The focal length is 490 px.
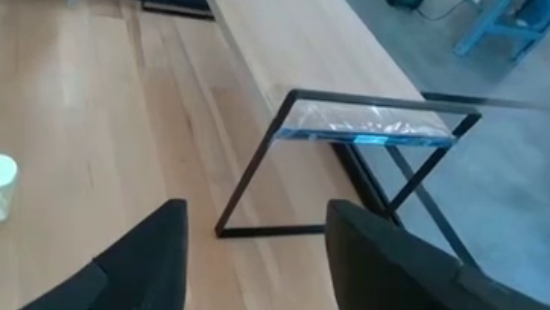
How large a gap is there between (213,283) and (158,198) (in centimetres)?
10.1

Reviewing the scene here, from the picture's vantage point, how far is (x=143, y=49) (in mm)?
636

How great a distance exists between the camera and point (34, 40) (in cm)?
55.8

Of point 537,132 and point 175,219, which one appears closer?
point 175,219

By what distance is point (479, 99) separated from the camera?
10.161 ft

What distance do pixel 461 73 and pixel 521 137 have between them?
21.70 inches

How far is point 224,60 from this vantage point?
699mm

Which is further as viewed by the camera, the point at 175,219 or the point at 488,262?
the point at 488,262

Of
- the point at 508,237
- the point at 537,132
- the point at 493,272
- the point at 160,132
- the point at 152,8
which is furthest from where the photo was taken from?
the point at 537,132

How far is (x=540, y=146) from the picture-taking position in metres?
2.995

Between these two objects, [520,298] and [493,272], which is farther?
[493,272]

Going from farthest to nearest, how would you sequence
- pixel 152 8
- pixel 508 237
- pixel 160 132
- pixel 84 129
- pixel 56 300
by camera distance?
pixel 508 237 → pixel 152 8 → pixel 160 132 → pixel 84 129 → pixel 56 300

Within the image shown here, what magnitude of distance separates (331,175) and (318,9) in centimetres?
19.9

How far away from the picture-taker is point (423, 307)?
7.1 centimetres

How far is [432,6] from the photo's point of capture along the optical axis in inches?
149.00

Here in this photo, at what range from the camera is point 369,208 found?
59.4 centimetres

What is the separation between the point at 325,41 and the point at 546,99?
346.1 centimetres

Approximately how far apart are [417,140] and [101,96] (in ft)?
1.111

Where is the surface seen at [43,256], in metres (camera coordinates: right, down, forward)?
(-0.192, 0.084, 0.384)

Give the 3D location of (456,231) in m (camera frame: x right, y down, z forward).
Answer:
(0.721, 0.308, 2.103)

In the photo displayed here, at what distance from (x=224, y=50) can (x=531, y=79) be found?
3474mm

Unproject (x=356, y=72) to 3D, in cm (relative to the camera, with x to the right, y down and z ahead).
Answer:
(7.9, -8.3, 50.5)

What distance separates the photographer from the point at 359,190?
0.615 meters
